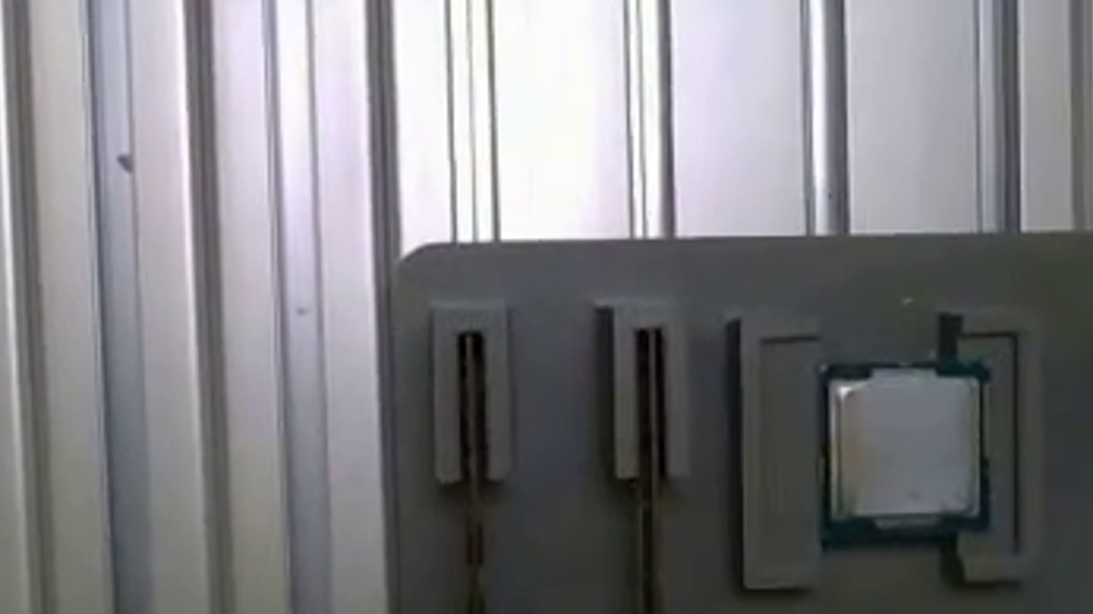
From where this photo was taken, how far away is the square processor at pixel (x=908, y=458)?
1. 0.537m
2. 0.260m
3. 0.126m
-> 2
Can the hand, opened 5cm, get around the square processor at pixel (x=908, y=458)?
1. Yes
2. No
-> 1
